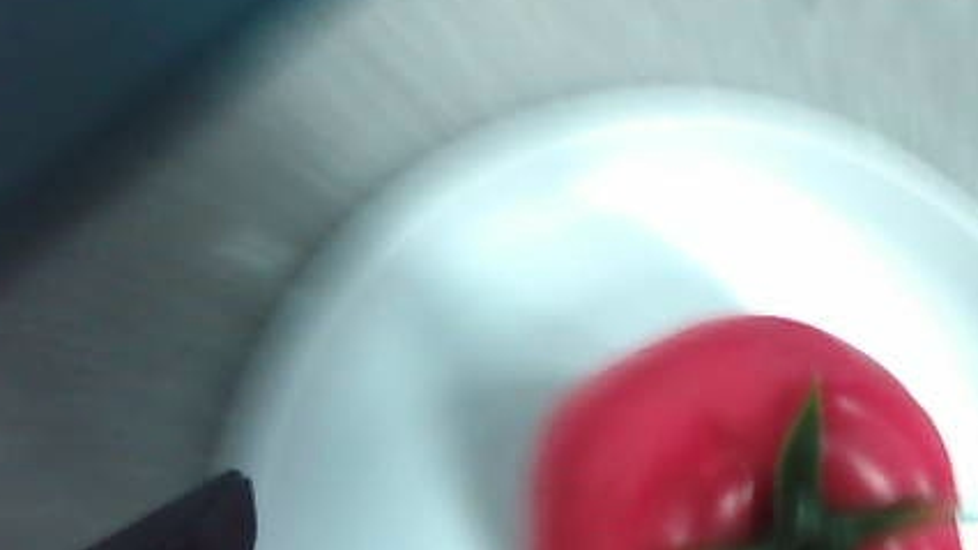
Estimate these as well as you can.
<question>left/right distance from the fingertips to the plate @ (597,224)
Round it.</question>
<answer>1 centimeter left, roughly.</answer>
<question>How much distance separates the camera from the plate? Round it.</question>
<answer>About 24 centimeters.</answer>
